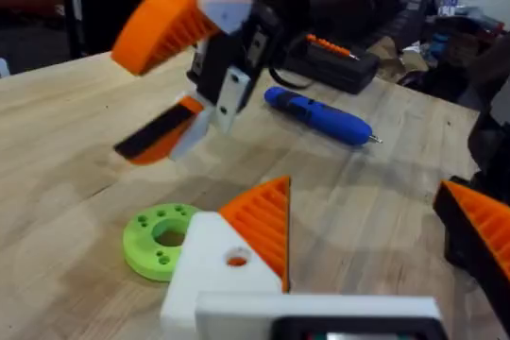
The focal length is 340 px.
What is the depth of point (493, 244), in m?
0.13
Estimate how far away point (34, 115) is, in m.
0.48
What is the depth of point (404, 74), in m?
1.45
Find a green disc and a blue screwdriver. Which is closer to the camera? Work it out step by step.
Green disc: pixel (156, 228), depth ≈ 33.9 cm
Blue screwdriver: pixel (331, 121), depth ≈ 57.6 cm
Compare the depths: 33.9 < 57.6
Closer to the camera: green disc
